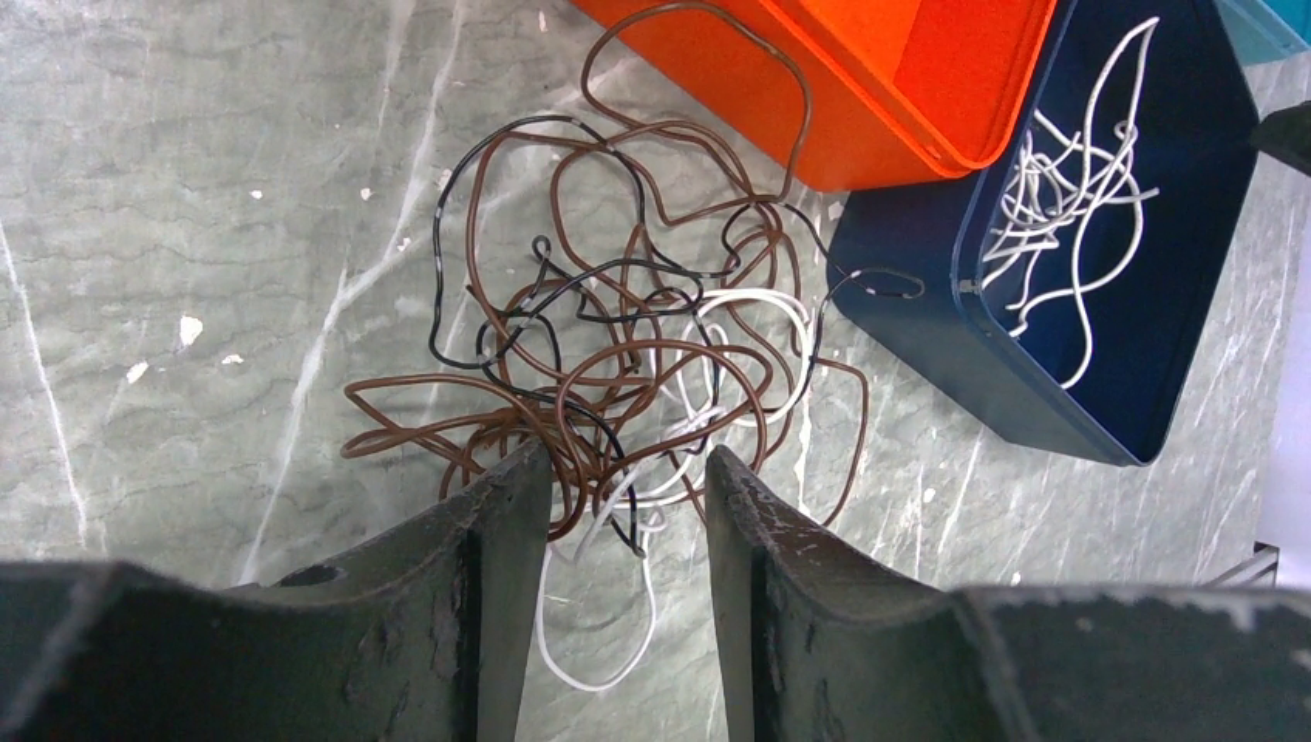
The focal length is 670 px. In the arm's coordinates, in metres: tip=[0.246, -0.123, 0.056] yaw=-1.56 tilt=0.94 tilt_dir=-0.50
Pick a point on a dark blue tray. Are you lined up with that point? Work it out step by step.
Dark blue tray: pixel (912, 228)
Spot straight below the gripper: (540, 422)
Error right in the image ≈ 0.120 m
Error up in the image ≈ 0.060 m
Image right, in the arm's axes = (cos(yaw), sin(yaw)) = (cos(-1.56), sin(-1.56)) = (0.011, -1.000)
Image up, in the arm's axes = (-sin(yaw), cos(yaw)) = (1.000, 0.011)
Move = error right × image right + error up × image up = 0.120 × (0.011, -1.000) + 0.060 × (1.000, 0.011) = (0.061, -0.119) m
Goal = tip + move = (0.246, -0.123) + (0.061, -0.119) = (0.307, -0.242) m
Distance to move = √(0.061² + (-0.119)²) = 0.134 m
Lined up (within 0.02 m)? 0.134 ≥ 0.02, so no
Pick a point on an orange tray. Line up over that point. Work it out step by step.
Orange tray: pixel (917, 65)
Spot straight below the gripper: (540, 422)
Error right in the image ≈ 0.144 m
Error up in the image ≈ 0.122 m
Image right, in the arm's axes = (cos(yaw), sin(yaw)) = (cos(-1.56), sin(-1.56)) = (0.011, -1.000)
Image up, in the arm's axes = (-sin(yaw), cos(yaw)) = (1.000, 0.011)
Move = error right × image right + error up × image up = 0.144 × (0.011, -1.000) + 0.122 × (1.000, 0.011) = (0.124, -0.143) m
Goal = tip + move = (0.246, -0.123) + (0.124, -0.143) = (0.370, -0.266) m
Distance to move = √(0.124² + (-0.143)²) = 0.189 m
Lined up to begin with (within 0.02 m)? 0.189 ≥ 0.02, so no
